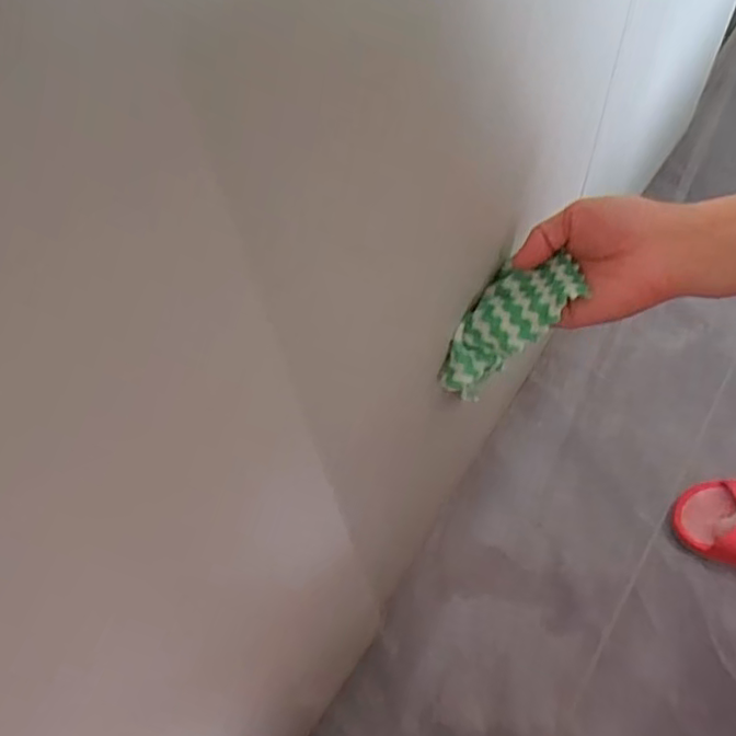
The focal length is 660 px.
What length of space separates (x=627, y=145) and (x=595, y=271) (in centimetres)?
158.6

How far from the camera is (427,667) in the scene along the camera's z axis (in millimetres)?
653

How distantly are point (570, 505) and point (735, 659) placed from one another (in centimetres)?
20.6

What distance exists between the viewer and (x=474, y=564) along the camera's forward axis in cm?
69.9

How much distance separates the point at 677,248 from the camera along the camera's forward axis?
370mm

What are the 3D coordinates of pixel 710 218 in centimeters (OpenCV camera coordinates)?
(18.9, -8.2, 36.5)

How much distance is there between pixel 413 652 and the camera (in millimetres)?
658

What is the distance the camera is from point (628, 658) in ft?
2.123

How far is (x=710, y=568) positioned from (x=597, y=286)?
0.451m

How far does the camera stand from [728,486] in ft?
2.312

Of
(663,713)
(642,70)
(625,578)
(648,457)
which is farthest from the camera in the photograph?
(642,70)

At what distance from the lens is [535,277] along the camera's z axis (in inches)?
16.93

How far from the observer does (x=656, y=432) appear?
0.755 meters

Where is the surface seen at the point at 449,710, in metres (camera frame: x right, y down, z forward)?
(0.079, 0.331, 0.641)

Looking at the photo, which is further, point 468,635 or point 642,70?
point 642,70

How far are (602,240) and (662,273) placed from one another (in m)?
0.040

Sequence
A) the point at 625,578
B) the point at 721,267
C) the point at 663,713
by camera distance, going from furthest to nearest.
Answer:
1. the point at 625,578
2. the point at 663,713
3. the point at 721,267

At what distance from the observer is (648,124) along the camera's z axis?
1.752 m

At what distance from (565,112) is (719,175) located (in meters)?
0.467

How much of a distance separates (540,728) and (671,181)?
2.416 ft

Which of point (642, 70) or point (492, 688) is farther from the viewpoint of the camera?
point (642, 70)

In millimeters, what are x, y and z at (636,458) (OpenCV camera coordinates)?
(309, 104, 761)

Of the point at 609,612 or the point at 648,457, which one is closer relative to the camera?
the point at 609,612
